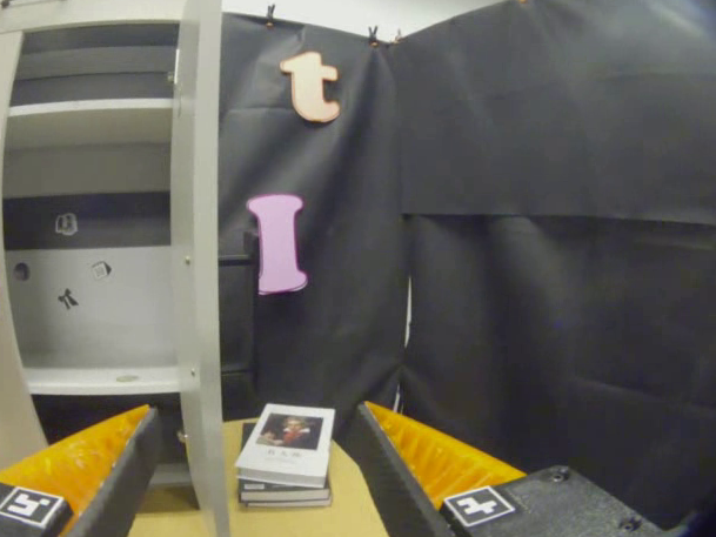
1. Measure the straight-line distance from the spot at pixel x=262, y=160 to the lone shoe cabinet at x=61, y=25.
about 28.8 inches
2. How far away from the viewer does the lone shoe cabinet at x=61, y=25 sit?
about 11.7 inches
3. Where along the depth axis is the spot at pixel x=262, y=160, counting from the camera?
about 40.0 inches
